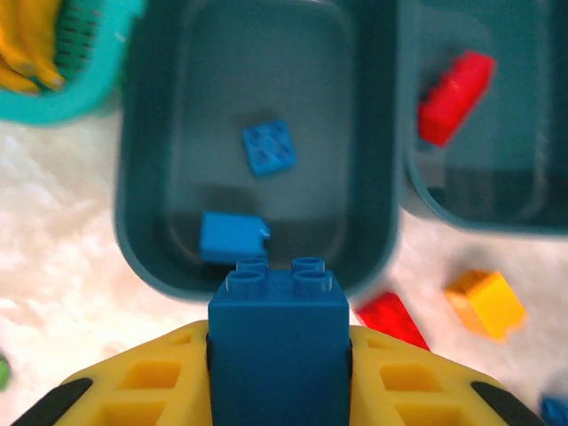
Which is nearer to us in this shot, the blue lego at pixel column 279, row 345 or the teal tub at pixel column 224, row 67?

the blue lego

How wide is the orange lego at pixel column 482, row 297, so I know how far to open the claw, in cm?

4.2 centimeters

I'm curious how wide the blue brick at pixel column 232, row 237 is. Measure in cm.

4.2 centimeters

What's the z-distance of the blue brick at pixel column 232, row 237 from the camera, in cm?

22.6 centimeters

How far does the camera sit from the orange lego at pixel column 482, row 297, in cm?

24.5 centimeters

